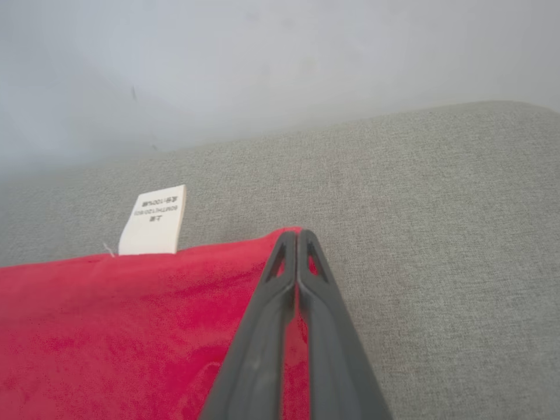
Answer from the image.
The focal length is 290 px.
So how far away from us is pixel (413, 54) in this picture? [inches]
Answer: Maybe 12.8 in.
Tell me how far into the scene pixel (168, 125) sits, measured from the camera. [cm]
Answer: Around 42.8 cm.
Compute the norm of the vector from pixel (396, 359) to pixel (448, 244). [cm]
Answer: 7.8 cm or so.
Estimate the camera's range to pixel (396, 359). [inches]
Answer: Estimated at 5.3 in.
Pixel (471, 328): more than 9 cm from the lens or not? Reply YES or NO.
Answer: YES
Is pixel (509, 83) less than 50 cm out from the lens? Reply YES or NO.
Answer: YES
